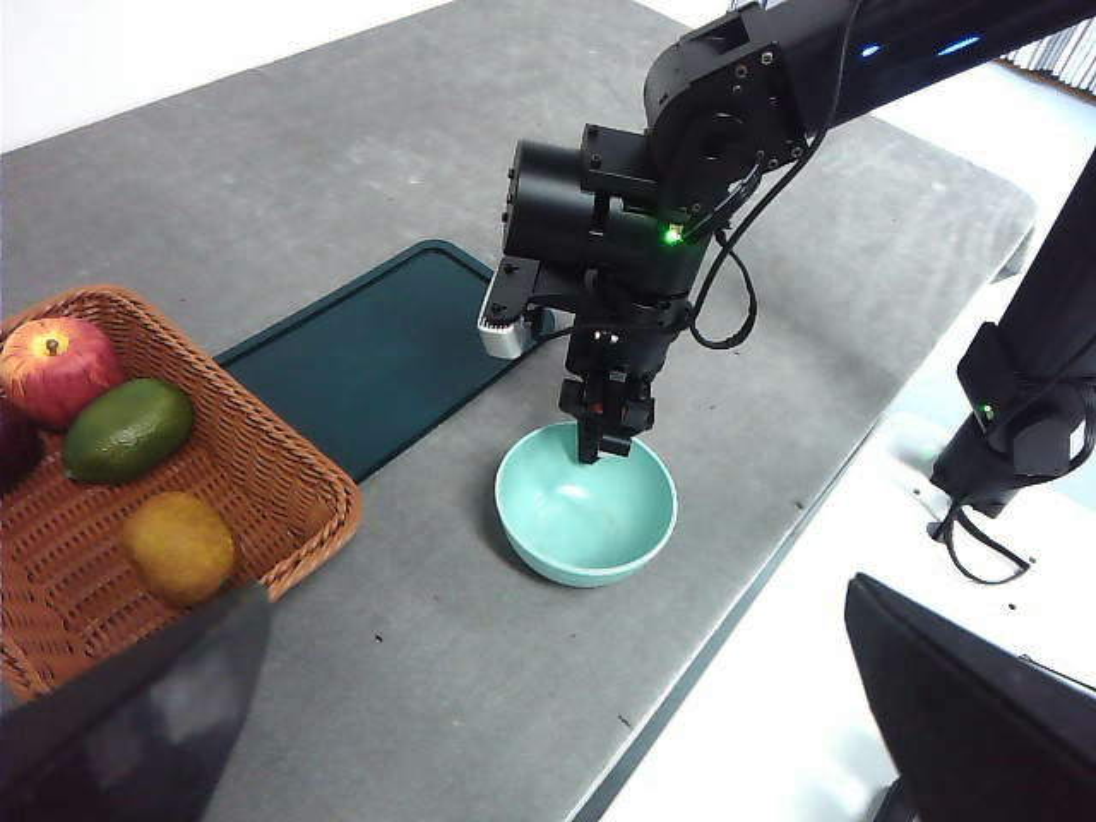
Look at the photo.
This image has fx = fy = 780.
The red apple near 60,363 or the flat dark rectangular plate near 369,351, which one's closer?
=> The red apple.
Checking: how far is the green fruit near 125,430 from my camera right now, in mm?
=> 494 millimetres.
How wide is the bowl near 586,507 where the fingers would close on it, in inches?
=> 4.7 inches.
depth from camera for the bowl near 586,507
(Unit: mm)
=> 558 millimetres.
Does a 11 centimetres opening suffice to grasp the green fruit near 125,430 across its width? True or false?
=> True.
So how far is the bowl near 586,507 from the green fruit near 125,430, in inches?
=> 12.0 inches.
